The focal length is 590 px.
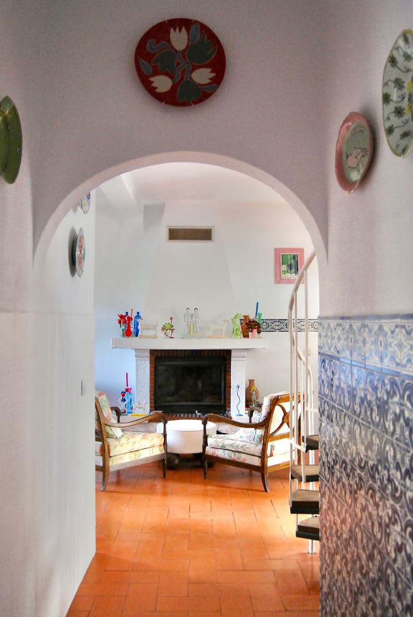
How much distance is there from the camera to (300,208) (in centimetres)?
249

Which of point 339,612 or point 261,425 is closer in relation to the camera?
point 339,612

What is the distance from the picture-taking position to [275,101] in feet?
8.06

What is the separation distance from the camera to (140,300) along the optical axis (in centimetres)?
763

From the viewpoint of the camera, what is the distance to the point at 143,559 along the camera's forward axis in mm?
3690

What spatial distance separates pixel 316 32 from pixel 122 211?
478 cm

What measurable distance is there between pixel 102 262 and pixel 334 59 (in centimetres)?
572

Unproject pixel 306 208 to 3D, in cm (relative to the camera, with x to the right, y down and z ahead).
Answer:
(42, -42, 243)

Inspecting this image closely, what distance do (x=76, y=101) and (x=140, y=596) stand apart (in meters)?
2.54

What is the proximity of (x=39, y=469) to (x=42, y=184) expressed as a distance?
1.23 meters

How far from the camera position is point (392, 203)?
160 centimetres

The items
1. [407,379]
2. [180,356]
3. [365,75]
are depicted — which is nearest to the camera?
[407,379]

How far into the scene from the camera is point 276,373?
303 inches

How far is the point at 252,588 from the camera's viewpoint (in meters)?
3.30

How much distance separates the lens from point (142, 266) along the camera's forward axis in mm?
7653

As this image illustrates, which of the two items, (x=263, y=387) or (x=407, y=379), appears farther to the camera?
(x=263, y=387)

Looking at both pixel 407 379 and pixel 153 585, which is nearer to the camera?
pixel 407 379

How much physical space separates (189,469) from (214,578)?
2.60 meters

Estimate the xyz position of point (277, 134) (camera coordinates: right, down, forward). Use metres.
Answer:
(0.30, -0.73, 2.45)

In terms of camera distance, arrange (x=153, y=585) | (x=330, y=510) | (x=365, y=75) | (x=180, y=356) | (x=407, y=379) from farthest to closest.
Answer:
1. (x=180, y=356)
2. (x=153, y=585)
3. (x=330, y=510)
4. (x=365, y=75)
5. (x=407, y=379)

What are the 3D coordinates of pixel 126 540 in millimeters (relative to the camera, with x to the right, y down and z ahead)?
(-547, 1584, 4026)

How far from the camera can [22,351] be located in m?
2.30

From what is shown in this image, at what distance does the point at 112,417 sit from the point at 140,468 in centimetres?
69
